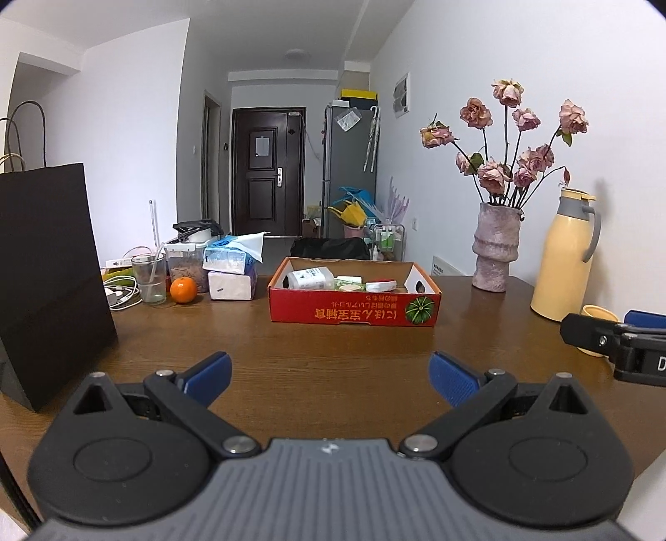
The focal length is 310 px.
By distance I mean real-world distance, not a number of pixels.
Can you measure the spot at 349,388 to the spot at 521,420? 374 mm
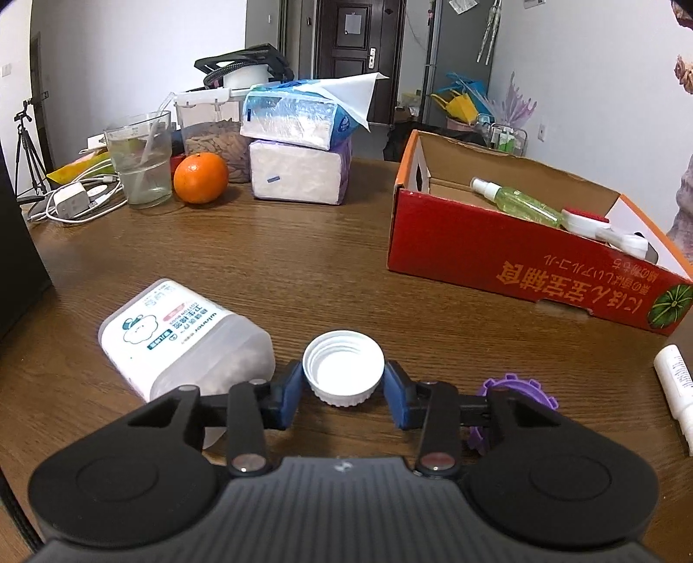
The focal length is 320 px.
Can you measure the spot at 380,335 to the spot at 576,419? 143 mm
